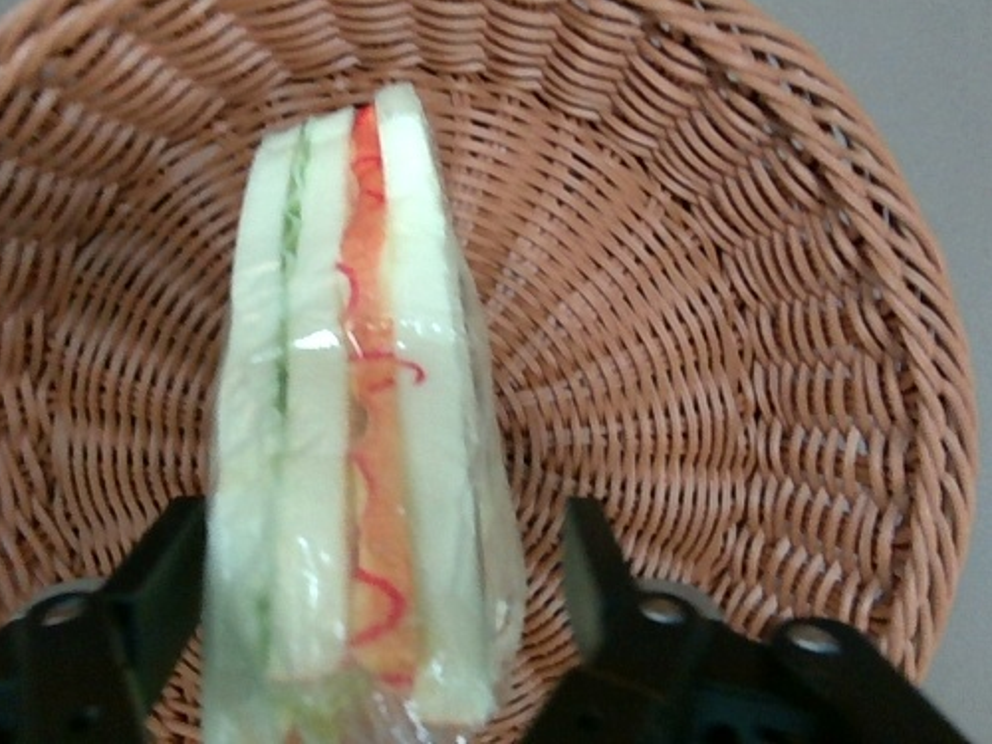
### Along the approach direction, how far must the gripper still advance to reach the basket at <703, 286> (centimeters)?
roughly 7.5 centimeters

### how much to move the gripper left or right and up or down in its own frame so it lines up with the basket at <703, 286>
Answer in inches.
right 3.5 inches / up 1.5 inches

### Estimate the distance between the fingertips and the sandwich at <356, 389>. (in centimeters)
roughly 3.6 centimeters

